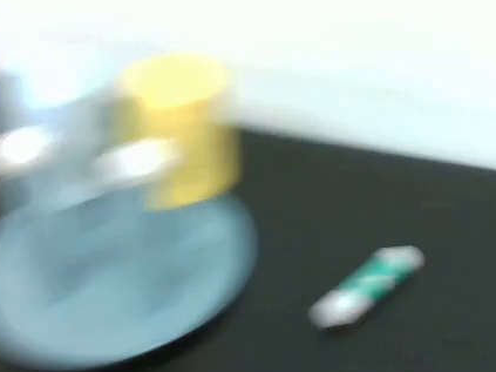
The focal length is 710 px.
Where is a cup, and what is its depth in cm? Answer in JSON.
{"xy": [181, 132], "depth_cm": 46.2}
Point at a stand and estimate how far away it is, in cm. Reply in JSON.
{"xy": [113, 290], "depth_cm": 50.9}
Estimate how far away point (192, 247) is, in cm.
54.4
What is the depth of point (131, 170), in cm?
41.0
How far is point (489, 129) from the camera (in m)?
0.65
